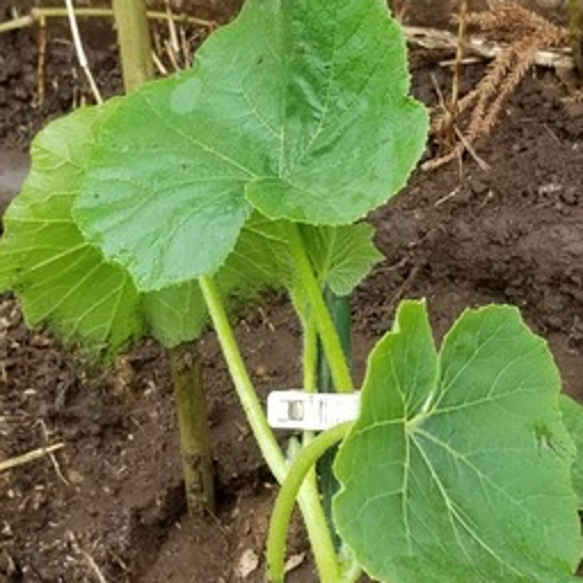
- Seen from the camera, which is farther off, the surface at (536, 241) or the large lobed leaf located at (106, 289)?
- The surface at (536, 241)
- Distance between the surface at (536, 241) and the large lobed leaf located at (106, 289) please
I need it in meters.
- About 0.27 m
- Give me the direct distance from the surface at (490, 248) to the surface at (284, 8). I need it in meters.
- About 0.31 m
- Need depth of the surface at (284, 8) from the camera. I need it in meters.
- About 0.62 m
